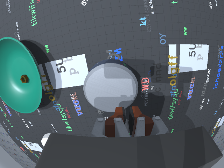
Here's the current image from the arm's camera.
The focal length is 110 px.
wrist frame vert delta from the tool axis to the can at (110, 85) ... 8 millimetres up
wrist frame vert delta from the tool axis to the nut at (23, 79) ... 9 millimetres up
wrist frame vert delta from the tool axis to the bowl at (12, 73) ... 23 millimetres up
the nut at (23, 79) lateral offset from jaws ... 202 millimetres left
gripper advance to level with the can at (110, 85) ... 55 millimetres
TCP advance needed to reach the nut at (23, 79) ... 81 millimetres
